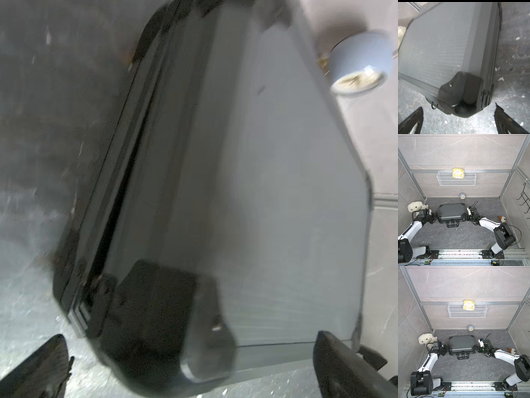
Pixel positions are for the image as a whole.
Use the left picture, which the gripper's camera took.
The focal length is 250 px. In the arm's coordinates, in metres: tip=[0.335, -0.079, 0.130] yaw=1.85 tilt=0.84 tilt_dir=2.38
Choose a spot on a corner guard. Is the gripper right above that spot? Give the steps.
Corner guard: pixel (156, 324)
Where the gripper would land: (184, 348)
Offset right in the image: about -0.008 m
Offset up in the image: about 0.009 m
Image right, in the arm's axes = (cos(yaw), sin(yaw)) = (cos(1.85), sin(1.85)) = (-0.276, 0.961)
Image up, in the arm's axes = (-sin(yaw), cos(yaw)) = (-0.961, -0.276)
Move = offset right * image right + offset up * image up = -0.008 * (-0.276, 0.961) + 0.009 * (-0.961, -0.276) = (-0.006, -0.010) m
Goal = tip + move = (0.335, -0.079) + (-0.006, -0.010) = (0.329, -0.089) m
Distance to move = sqrt((-0.006)^2 + (-0.010)^2) = 0.012 m
Lined up (within 0.02 m)? 0.012 < 0.02, so yes
